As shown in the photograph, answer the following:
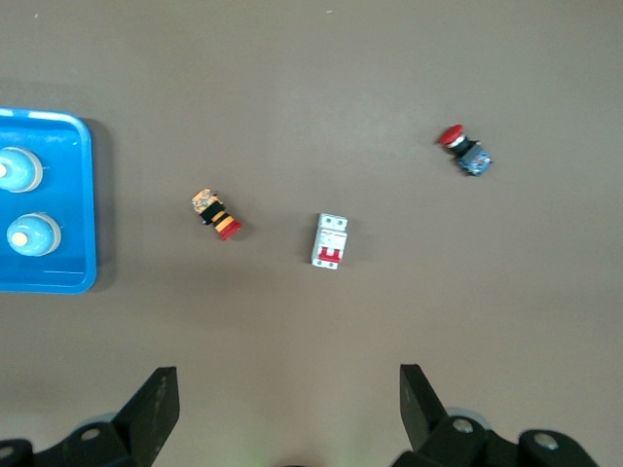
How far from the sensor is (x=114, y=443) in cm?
9.9

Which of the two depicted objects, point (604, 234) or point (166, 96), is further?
point (604, 234)

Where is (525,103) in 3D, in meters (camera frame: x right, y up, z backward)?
(0.321, 0.199, -0.566)

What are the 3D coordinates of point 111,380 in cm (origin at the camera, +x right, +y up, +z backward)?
(-33.7, -24.3, -62.2)

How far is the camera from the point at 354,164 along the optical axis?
0.573 metres

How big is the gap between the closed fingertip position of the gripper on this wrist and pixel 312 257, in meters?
0.387

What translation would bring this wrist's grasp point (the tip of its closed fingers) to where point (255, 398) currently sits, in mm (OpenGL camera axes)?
(-88, -219, -476)

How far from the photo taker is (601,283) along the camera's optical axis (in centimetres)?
62.7

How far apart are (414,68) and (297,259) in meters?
0.335

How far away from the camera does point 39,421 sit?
2.067ft

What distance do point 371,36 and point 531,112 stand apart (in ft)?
0.882

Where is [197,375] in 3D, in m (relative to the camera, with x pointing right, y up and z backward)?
(-0.195, -0.234, -0.626)

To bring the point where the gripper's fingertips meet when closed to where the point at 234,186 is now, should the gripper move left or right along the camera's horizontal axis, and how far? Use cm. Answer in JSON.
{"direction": "left", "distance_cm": 11.0}

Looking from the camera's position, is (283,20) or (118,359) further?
(118,359)

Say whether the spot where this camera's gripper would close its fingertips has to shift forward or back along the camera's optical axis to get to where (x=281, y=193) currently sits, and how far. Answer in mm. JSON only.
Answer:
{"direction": "forward", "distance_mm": 412}

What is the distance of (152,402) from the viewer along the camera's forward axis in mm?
125

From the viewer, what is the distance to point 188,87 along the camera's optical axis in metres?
0.541

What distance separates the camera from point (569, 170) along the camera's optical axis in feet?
1.931

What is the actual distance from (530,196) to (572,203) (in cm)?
7.4

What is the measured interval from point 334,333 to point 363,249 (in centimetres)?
14.9

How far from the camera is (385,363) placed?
0.638 metres

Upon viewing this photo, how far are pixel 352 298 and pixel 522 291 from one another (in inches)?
11.20

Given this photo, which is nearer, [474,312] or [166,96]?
[166,96]

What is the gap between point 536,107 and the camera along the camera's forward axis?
56.8 centimetres

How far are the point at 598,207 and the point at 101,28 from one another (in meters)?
0.798
